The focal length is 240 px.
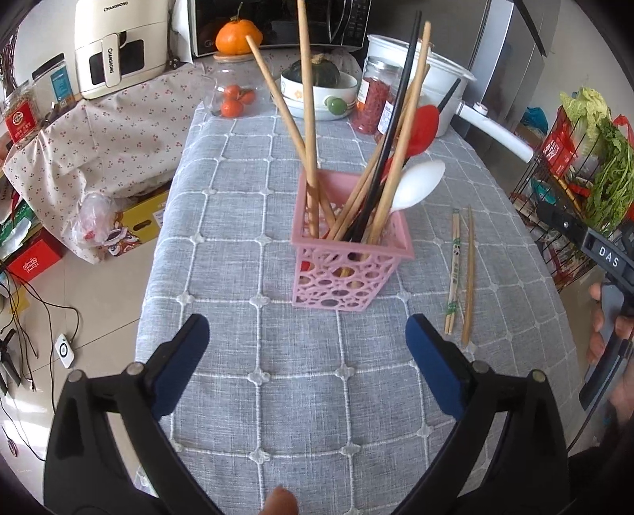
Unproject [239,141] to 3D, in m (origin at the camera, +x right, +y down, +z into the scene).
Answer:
(-0.107, -0.172, 0.353)

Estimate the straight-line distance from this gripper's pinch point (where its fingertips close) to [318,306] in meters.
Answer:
0.087

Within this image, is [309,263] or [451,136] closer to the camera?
[309,263]

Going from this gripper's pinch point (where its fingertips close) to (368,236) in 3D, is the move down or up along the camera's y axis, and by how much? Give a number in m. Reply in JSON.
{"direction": "up", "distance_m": 0.044}

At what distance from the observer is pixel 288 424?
15.6 centimetres

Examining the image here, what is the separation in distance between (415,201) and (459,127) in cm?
63.5

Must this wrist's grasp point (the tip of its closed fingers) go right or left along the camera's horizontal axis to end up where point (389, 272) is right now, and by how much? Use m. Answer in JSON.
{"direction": "right", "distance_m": 0.058}

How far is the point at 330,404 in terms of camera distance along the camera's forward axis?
6.58 inches

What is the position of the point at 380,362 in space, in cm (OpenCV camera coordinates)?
(6.6, 10.0, 19.2)

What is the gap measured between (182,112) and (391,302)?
57.8 centimetres

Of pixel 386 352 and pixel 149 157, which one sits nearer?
pixel 386 352

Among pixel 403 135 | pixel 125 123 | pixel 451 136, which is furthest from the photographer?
pixel 451 136

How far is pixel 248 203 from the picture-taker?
27.9 cm

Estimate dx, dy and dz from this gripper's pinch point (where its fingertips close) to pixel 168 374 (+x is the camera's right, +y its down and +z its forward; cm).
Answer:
(-4.8, 0.9, -6.4)

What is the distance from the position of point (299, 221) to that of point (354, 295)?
0.086 meters

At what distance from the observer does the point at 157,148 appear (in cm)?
47.5

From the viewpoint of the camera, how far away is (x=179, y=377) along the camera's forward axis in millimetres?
73

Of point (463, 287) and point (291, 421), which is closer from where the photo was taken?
point (291, 421)

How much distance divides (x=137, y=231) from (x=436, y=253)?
0.674m

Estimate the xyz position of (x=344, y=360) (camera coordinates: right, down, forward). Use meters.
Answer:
(0.033, 0.095, 0.192)

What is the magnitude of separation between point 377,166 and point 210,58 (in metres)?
0.513

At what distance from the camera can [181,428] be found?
13.8 centimetres

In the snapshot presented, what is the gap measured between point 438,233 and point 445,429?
239 mm

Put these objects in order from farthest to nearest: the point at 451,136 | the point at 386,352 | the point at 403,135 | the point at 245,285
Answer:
1. the point at 451,136
2. the point at 245,285
3. the point at 386,352
4. the point at 403,135

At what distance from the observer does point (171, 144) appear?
0.493 metres

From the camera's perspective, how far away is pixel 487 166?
3.411 ft

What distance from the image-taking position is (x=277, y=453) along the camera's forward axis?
0.138 m
